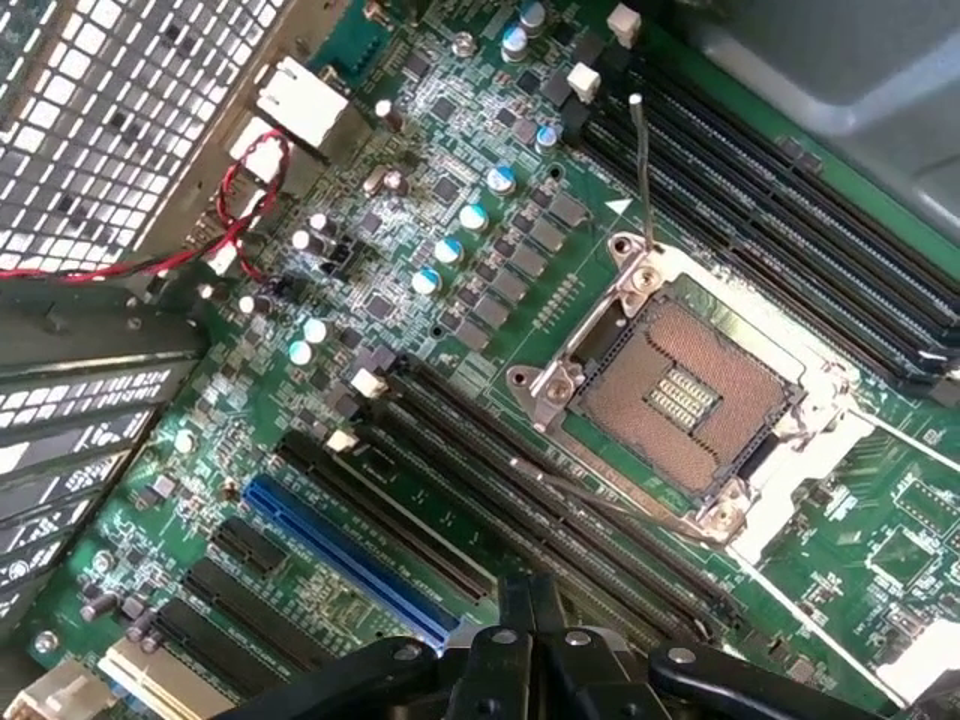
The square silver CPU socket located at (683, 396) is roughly 88 mm across.
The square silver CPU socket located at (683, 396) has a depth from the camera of 200 mm.
